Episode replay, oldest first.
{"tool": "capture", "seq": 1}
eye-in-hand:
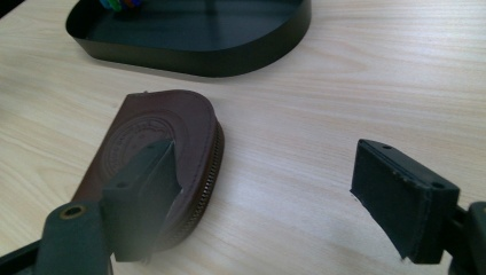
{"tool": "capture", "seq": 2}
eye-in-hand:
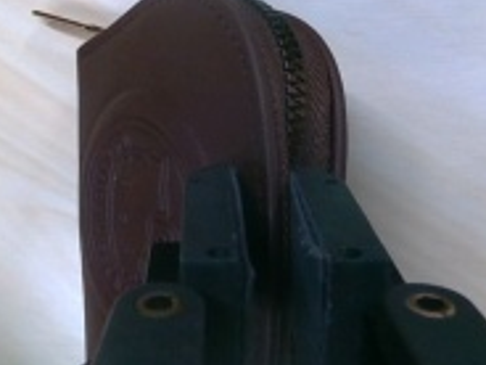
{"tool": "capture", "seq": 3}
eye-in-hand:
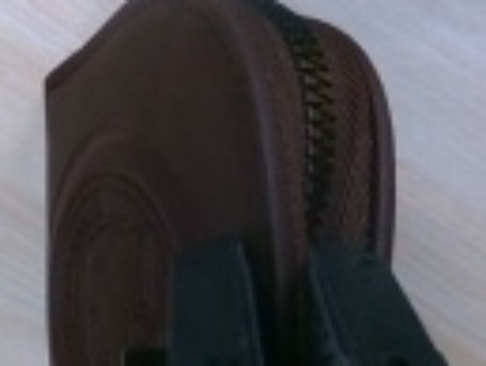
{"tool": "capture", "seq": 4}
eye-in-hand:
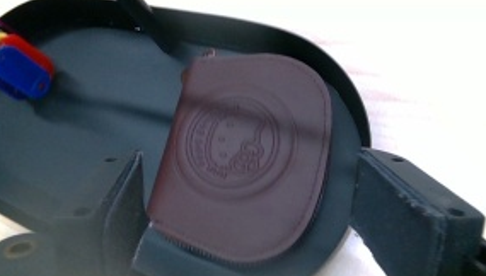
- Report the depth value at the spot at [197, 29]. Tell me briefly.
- About 23.6 centimetres from the camera.
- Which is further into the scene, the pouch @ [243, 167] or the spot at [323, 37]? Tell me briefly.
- The spot at [323, 37].
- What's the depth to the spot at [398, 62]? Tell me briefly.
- 21.4 centimetres, roughly.
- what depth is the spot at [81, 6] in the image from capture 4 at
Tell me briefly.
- 26.9 centimetres, roughly.
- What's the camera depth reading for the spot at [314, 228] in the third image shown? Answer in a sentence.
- Its depth is about 11.4 centimetres.
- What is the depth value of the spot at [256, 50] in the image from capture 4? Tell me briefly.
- Estimated at 23.2 centimetres.
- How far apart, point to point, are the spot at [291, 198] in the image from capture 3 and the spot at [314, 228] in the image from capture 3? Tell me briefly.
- Roughly 0.8 centimetres.
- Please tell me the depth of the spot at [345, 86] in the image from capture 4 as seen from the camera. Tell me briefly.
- Close to 19.4 centimetres.
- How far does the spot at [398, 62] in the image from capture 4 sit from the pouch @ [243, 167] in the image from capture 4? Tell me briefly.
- approx 10.7 centimetres
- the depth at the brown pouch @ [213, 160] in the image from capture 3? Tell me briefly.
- Roughly 11.6 centimetres from the viewpoint.
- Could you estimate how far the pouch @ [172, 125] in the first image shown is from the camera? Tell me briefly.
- Roughly 16.7 centimetres.
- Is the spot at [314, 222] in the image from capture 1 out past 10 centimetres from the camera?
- Yes.
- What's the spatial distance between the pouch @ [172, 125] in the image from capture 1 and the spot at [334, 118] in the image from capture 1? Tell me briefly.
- Close to 11.0 centimetres.
